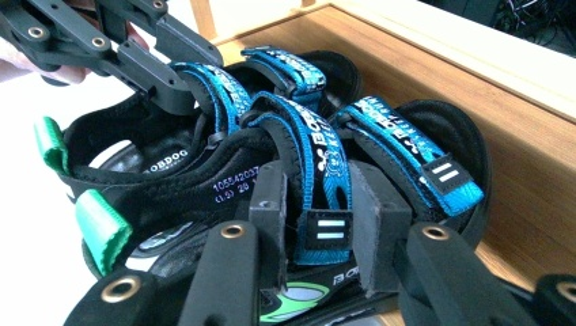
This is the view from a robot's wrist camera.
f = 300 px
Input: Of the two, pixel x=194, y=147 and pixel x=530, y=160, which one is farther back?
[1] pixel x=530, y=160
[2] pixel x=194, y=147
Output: 1
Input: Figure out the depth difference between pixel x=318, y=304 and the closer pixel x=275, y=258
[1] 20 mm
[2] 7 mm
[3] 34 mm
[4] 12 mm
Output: 3
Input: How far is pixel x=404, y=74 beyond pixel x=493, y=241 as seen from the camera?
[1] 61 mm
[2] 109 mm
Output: 2
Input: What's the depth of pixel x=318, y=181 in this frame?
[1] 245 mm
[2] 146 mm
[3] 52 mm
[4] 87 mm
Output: 4
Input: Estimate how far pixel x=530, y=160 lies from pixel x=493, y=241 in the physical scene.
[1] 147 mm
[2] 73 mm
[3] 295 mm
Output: 2
